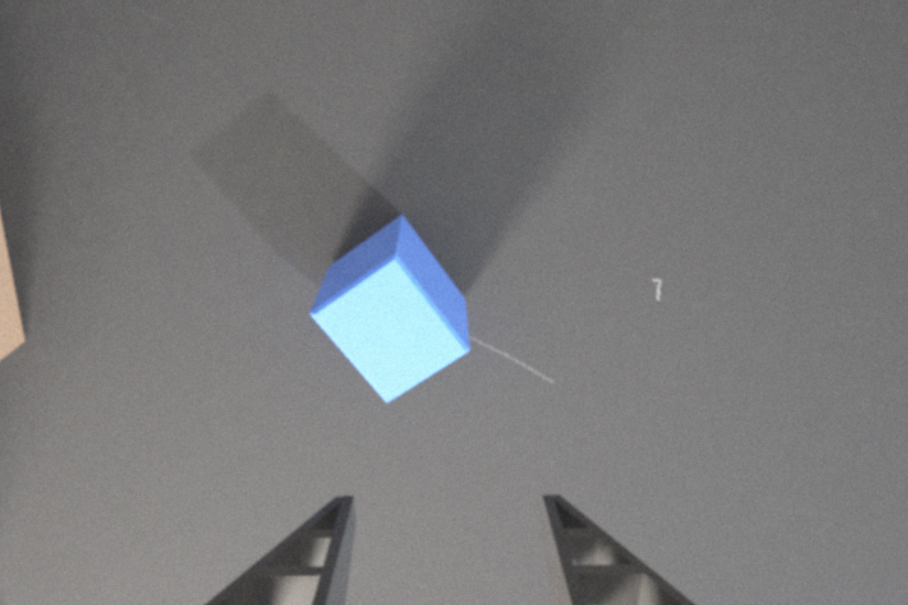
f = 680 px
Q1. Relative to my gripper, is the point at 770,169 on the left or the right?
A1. right

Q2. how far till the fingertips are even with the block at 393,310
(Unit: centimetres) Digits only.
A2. 9

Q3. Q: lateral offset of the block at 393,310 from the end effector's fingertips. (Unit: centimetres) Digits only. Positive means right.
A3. -2

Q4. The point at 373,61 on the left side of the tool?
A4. yes

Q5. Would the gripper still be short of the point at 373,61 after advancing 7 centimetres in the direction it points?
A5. yes

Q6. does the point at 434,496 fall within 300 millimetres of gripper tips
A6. yes

